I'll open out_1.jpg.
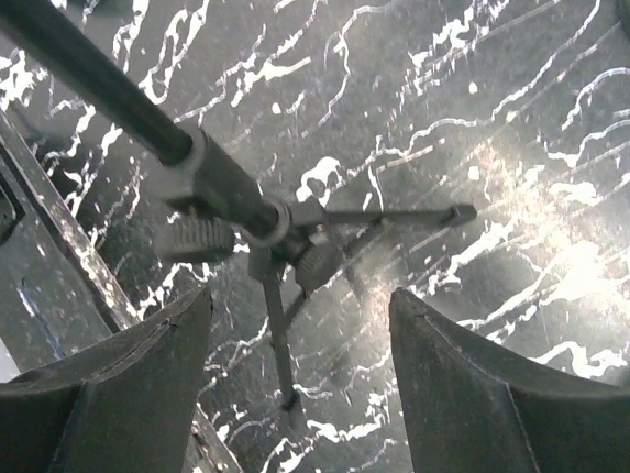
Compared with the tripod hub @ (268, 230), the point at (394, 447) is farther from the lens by 103 mm.
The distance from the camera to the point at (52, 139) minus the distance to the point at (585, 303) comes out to 147 mm.
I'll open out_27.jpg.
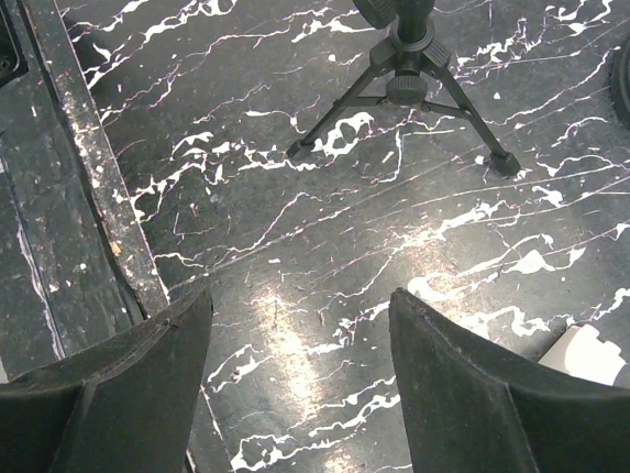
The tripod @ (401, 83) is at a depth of 243 mm.
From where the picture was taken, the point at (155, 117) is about 354 mm away.
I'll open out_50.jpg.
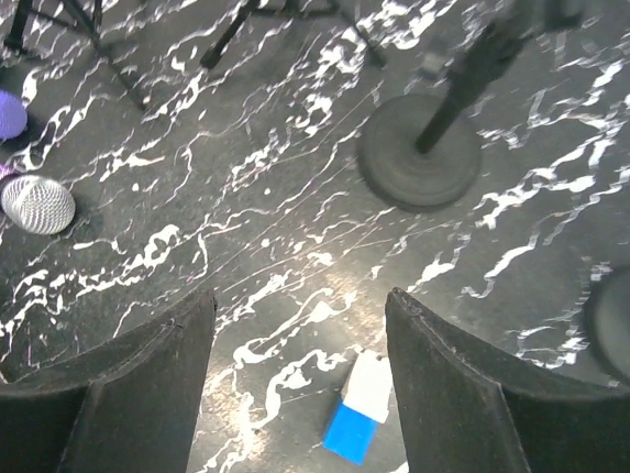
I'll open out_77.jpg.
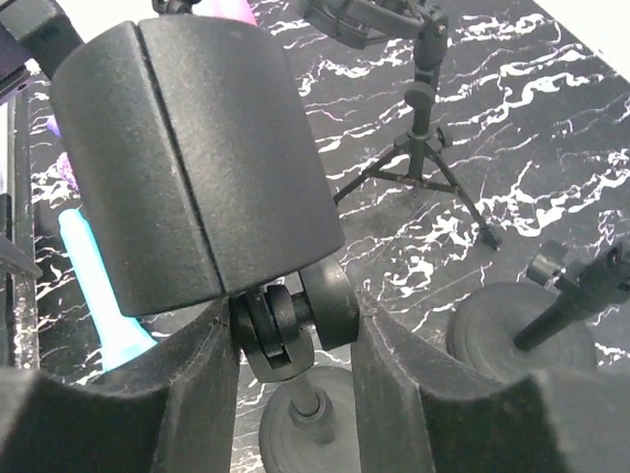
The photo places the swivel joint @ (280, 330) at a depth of 124 mm.
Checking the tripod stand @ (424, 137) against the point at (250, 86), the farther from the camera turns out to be the tripod stand @ (424, 137).
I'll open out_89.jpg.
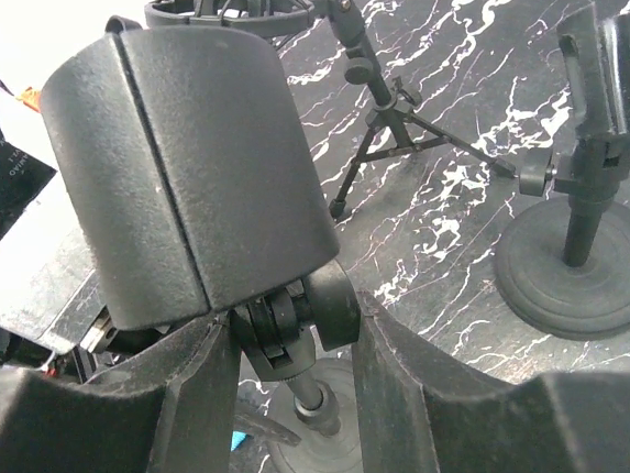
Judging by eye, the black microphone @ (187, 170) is 91 mm from the camera.
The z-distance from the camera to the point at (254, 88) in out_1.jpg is 303 mm.
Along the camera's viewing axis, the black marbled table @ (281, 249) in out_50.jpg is 395 mm out.
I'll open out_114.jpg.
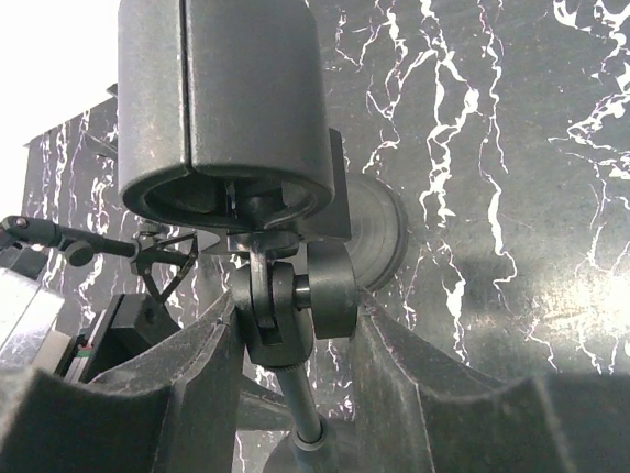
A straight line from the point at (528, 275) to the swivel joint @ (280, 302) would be 247 mm long.
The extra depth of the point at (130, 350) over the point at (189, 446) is 133 mm.
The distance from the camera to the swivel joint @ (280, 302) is 125 mm.
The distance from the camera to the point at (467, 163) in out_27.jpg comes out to 314 mm.
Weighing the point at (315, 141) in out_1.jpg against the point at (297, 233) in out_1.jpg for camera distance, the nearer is the point at (297, 233) in out_1.jpg.
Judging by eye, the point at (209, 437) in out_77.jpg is 81 mm from the camera.
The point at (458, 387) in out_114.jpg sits 68 mm from the camera.
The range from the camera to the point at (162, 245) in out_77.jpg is 90 mm.
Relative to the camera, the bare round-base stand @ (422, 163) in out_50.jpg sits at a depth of 392 mm.
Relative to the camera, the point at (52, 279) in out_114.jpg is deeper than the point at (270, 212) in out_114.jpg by 515 mm.
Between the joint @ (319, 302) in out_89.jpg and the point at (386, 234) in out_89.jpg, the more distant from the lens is the point at (386, 234) in out_89.jpg.
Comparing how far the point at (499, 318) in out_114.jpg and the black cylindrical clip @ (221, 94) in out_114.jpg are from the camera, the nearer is the black cylindrical clip @ (221, 94) in out_114.jpg.
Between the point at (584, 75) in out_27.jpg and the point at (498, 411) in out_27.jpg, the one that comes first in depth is the point at (498, 411) in out_27.jpg.
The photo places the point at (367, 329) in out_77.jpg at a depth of 106 mm.
